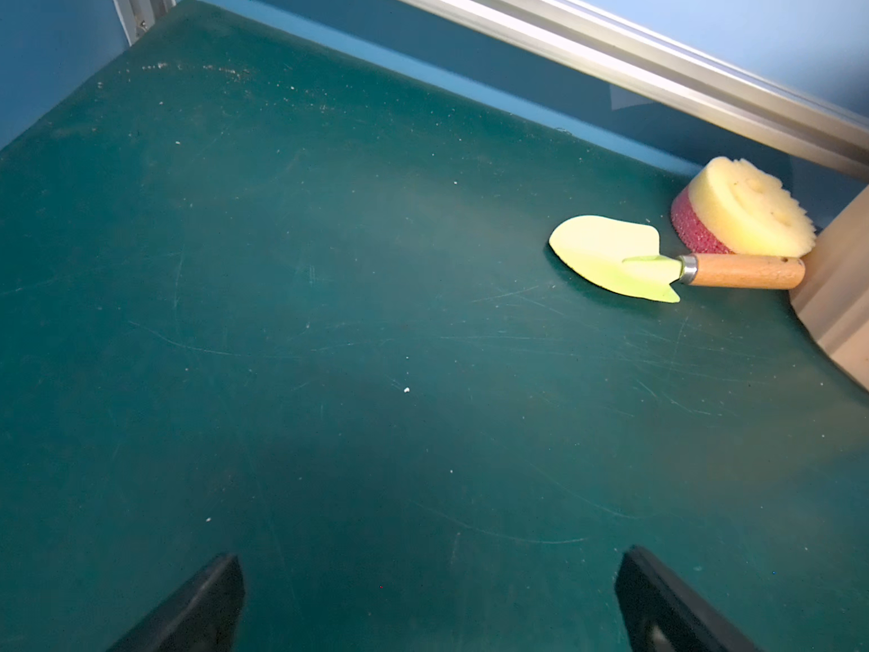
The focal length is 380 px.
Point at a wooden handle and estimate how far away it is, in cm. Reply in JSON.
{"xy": [731, 270], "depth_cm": 27.3}
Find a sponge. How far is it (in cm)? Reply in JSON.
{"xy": [735, 211], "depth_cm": 28.1}
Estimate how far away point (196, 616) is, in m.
0.070
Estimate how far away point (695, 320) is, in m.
0.274
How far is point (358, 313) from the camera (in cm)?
20.5
